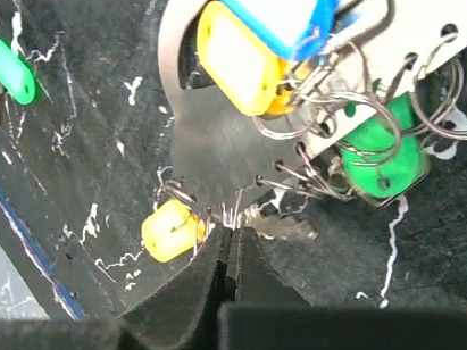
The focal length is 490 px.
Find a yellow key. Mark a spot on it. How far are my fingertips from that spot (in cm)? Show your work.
Where the fingertips would meet: at (231, 237), depth ~ 14.9 cm
Yellow key: at (171, 227), depth ~ 21.9 cm
Forward = object depth - fingertip depth = 21.9 - 14.9 = 7.0 cm
Right of the fingertips ~ -3.1 cm
Down from the fingertips ~ 0.4 cm
Total distance = sqrt(forward**2 + right**2 + down**2) = sqrt(7.0**2 + (-3.1)**2 + 0.4**2) = 7.7 cm
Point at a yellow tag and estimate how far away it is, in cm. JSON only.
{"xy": [241, 65], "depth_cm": 14.6}
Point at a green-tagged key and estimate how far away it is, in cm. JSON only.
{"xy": [10, 71], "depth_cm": 27.7}
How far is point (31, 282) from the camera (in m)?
0.386
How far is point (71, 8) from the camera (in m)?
0.223
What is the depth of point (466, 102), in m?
0.122
